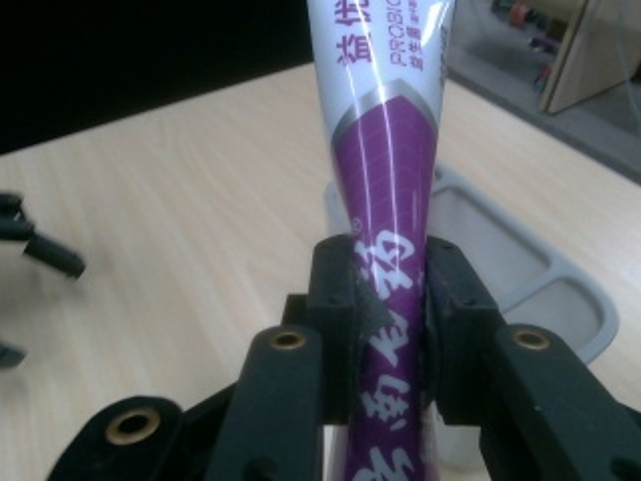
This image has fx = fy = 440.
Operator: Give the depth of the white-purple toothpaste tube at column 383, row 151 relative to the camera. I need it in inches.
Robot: 3.5
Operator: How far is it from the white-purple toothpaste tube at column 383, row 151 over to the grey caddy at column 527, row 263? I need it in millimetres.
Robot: 161
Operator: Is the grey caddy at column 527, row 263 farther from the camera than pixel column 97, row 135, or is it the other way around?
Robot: pixel column 97, row 135
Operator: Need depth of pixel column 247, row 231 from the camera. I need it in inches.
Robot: 14.9
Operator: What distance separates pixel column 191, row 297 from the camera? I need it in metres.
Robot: 0.334
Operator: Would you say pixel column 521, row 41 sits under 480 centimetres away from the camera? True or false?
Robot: true
